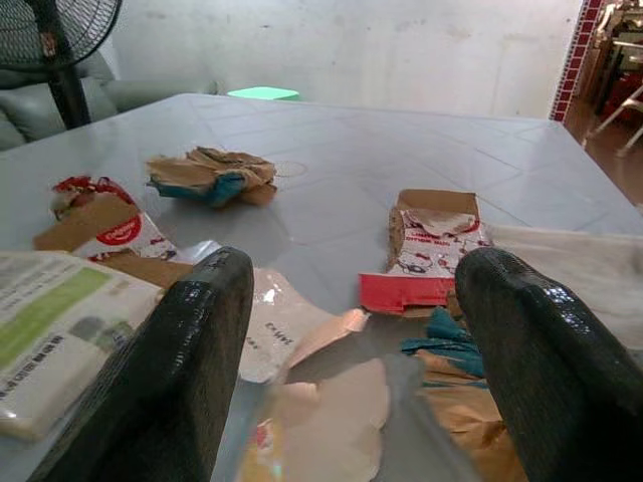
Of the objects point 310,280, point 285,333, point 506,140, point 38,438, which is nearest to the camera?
point 38,438

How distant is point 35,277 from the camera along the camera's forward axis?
0.247m

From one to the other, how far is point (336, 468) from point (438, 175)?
0.384 m

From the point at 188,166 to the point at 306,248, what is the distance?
0.471ft

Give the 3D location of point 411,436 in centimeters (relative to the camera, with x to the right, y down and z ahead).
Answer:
(4.1, 9.2, 18.9)

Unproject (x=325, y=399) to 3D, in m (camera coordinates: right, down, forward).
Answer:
(0.002, 0.081, 0.205)

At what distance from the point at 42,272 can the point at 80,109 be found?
0.781m

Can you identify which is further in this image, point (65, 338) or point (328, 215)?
point (328, 215)

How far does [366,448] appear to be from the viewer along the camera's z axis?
18.3cm

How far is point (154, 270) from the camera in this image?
274 mm

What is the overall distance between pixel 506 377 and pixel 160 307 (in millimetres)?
65

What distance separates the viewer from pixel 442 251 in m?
0.320

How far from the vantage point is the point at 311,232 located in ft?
1.181

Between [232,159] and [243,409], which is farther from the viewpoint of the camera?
[232,159]

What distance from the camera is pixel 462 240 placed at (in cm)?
33.5

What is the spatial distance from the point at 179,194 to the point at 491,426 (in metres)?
0.312

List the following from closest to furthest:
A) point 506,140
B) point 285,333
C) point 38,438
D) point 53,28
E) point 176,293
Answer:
1. point 176,293
2. point 38,438
3. point 285,333
4. point 506,140
5. point 53,28

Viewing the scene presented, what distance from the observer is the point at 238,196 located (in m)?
0.392

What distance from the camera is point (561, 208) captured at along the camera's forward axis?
1.364ft

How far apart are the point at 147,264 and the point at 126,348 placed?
0.766 ft

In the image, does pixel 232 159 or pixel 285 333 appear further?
pixel 232 159

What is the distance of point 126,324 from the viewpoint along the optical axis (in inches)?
9.00

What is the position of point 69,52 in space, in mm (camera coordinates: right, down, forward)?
(-500, -366, 808)
